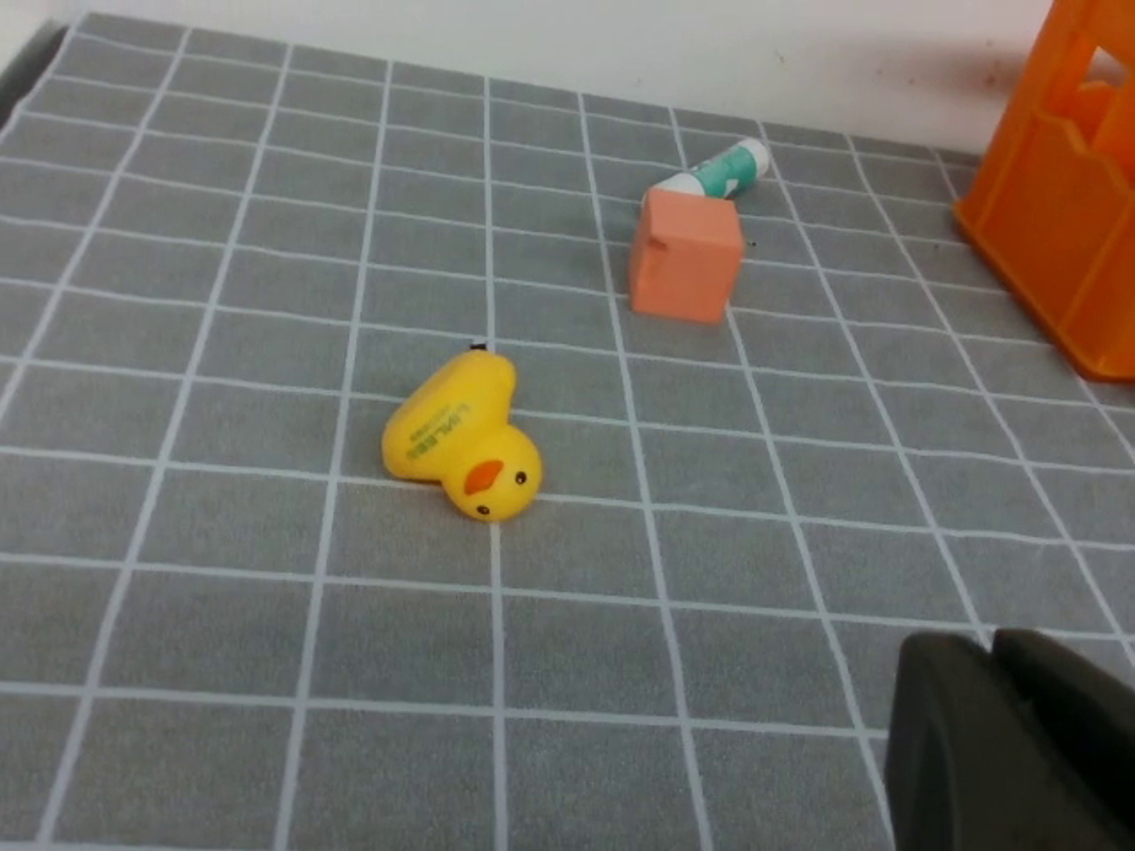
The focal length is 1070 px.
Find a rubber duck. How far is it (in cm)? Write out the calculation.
Pixel: (451, 435)
Endpoints: (412, 397), (541, 465)
Apparent size = √((541 - 412)² + (465 - 397)²) = 146 px
True size ≈ 4.5 cm
Depth = focal length · true size / apparent size = 1070 · 4.5 / 146 = 33.0 cm
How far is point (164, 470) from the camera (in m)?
0.324
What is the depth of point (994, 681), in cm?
9.7
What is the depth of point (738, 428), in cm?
38.8
